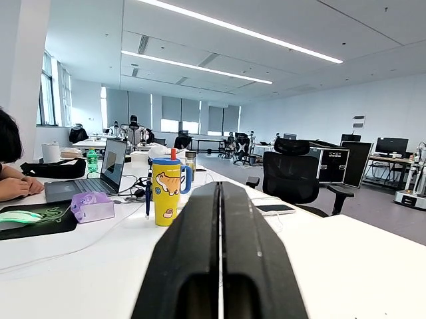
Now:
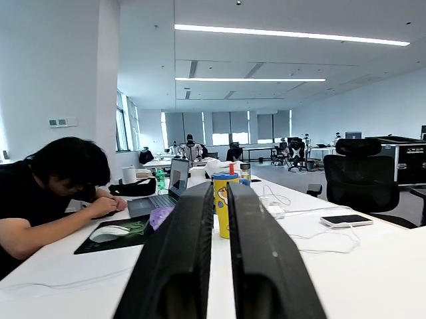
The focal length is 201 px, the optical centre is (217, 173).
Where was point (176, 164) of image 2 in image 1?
[111, 145]
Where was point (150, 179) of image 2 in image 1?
[78, 160]
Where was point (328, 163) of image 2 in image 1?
[267, 159]
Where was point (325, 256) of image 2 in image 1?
hidden
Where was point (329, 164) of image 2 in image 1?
[267, 160]
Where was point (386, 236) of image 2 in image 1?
[304, 224]
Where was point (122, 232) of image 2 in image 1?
[32, 218]
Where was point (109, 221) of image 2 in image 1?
[16, 206]
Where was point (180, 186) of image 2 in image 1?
[115, 170]
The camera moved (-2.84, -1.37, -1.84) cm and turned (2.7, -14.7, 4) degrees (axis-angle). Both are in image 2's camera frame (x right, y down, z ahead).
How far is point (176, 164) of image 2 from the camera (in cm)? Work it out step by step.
Same point in image 1: (111, 145)
Lens distortion: small
Without the rotation = (111, 145) rotated by (-2.7, 14.7, -4) degrees = (169, 162)
Disparity in x = 169 - 176 = -7 px, too small to triangulate
Estimated depth ~ 116.0 cm
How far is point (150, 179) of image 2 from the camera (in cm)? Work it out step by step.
Same point in image 1: (78, 160)
Lens distortion: small
Without the rotation = (78, 160) rotated by (-2.7, 14.7, -4) degrees = (144, 177)
Disparity in x = 144 - 150 = -6 px, too small to triangulate
Estimated depth ~ 130.4 cm
